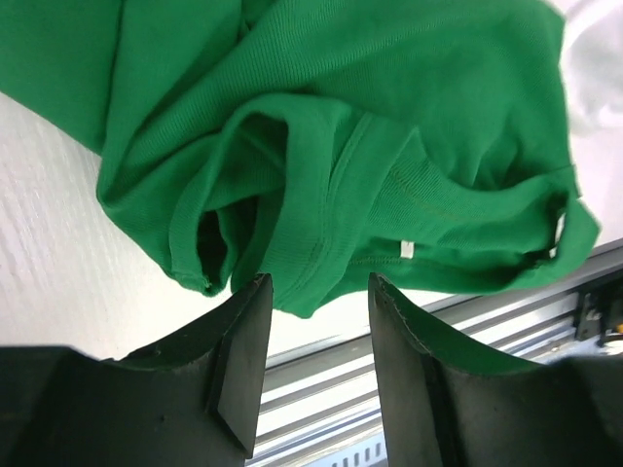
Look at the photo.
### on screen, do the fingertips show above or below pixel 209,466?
Above

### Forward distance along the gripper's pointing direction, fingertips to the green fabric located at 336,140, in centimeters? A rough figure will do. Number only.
6

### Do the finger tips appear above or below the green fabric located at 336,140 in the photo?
Below

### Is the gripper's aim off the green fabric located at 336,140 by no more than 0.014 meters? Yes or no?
No

